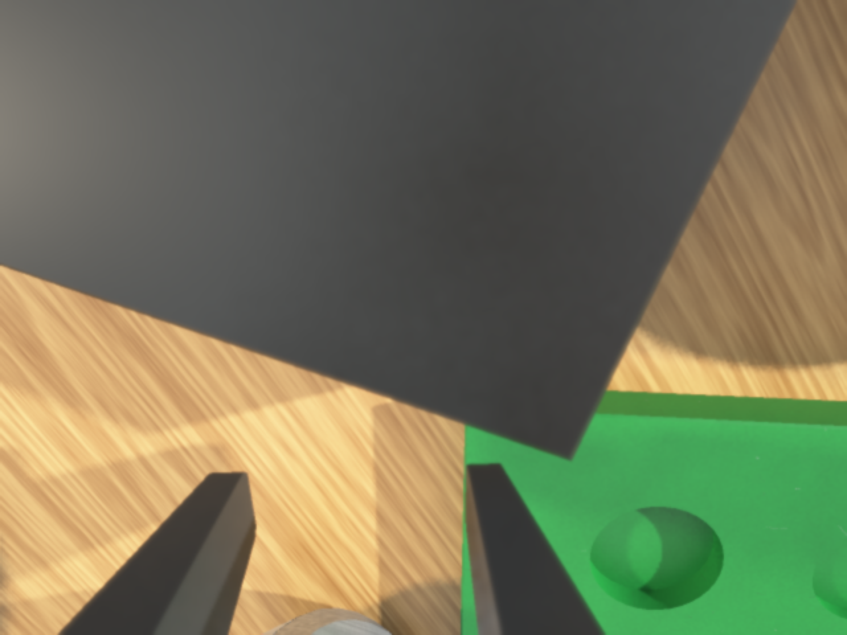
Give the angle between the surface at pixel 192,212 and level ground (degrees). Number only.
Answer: 0
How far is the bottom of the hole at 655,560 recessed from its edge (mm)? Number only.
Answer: 6
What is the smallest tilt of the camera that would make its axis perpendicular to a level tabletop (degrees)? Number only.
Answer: 20
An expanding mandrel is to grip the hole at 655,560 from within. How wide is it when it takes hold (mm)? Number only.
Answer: 27
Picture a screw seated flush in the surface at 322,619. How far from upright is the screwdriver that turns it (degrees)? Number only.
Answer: 64
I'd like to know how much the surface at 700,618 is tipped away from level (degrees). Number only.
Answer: 0
